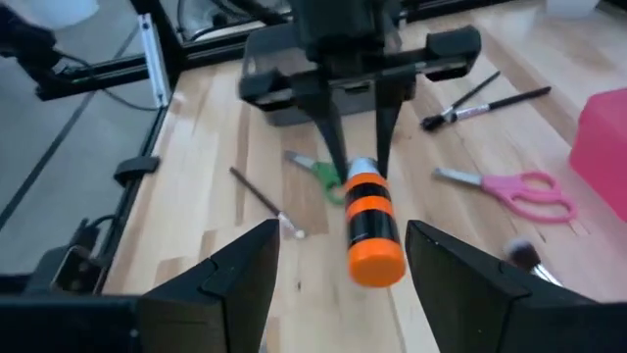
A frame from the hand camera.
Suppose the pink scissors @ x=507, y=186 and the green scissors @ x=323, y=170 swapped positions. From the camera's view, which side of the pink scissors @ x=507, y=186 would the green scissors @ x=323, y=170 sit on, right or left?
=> Right
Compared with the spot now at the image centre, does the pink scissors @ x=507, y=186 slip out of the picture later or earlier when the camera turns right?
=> Later
